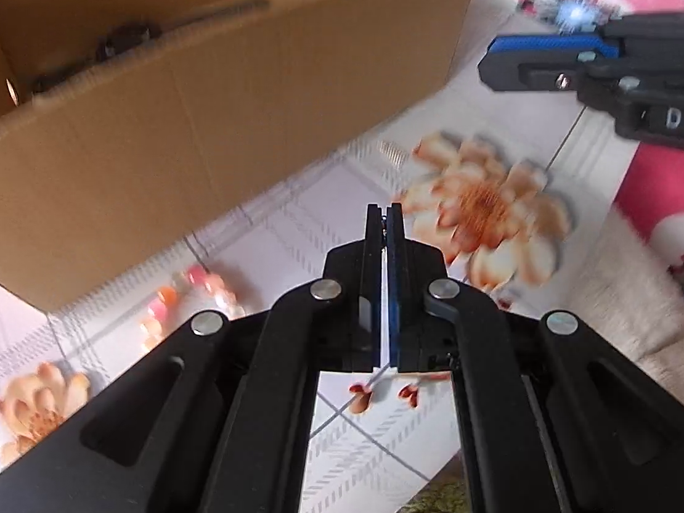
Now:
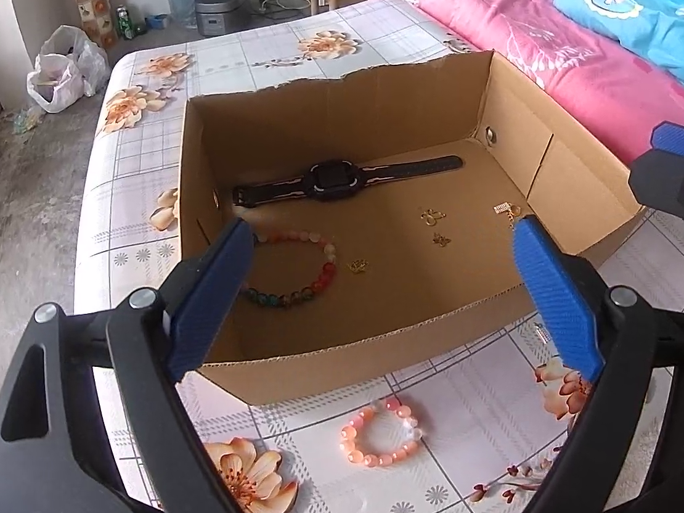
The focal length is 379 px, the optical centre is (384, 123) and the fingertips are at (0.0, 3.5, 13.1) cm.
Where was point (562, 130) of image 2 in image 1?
out of view
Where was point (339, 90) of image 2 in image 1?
out of view
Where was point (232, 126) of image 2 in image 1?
[17, 2]
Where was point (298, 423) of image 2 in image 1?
[98, 327]
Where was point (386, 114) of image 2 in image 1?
out of view
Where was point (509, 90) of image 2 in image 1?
out of view
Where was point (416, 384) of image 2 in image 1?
[228, 245]
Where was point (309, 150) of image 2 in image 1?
[101, 15]
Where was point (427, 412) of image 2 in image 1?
[250, 281]
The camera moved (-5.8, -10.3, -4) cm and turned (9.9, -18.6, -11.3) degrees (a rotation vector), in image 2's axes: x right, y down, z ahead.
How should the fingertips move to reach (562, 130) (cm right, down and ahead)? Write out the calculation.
Same point in image 1: out of view, so can't triangulate
Depth by eye ≈ 29.5 cm
Right of the camera ≈ 15.0 cm
Down from the camera ≈ 0.6 cm
From the fingertips = (right, down, depth) - fingertips = (15.0, 0.6, 29.5) - (0.0, 3.5, 13.1) = (15.0, -2.9, 16.4) cm
Between the fingers? no
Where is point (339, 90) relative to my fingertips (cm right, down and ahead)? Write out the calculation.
Same point in image 1: out of view, so can't triangulate
Depth by eye ≈ 33.0 cm
Right of the camera = (x - centre x) * depth / focal length = (339 - 384) * 33.0 / 379 = -3.9 cm
Down from the camera = (y - centre y) * depth / focal length = (90 - 123) * 33.0 / 379 = -2.9 cm
From the fingertips = (right, down, depth) - fingertips = (-3.9, -2.9, 33.0) - (0.0, 3.5, 13.1) = (-3.9, -6.4, 19.9) cm
Between the fingers? no
